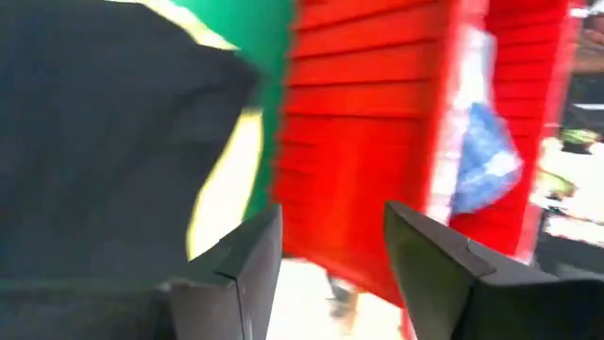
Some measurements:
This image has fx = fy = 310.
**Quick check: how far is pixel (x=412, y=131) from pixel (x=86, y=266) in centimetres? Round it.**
around 27 centimetres

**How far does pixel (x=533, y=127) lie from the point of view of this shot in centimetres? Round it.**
around 51 centimetres

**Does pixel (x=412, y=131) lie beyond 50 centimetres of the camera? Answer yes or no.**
no

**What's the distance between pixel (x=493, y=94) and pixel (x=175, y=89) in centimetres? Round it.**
around 55 centimetres

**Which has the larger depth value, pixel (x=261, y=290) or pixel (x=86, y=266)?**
pixel (x=86, y=266)

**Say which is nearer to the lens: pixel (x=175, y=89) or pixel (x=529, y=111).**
pixel (x=175, y=89)

